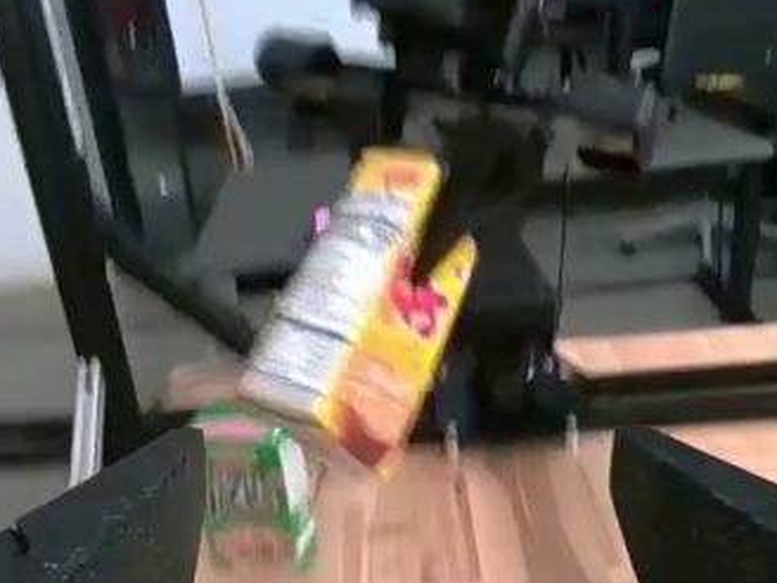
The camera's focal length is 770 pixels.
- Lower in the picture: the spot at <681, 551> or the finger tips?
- The spot at <681, 551>
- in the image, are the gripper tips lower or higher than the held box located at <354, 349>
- Lower
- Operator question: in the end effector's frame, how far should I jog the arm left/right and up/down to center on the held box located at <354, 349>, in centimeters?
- Left by 0.6 cm and down by 6.0 cm
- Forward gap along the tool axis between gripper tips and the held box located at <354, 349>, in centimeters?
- About 18.6 cm
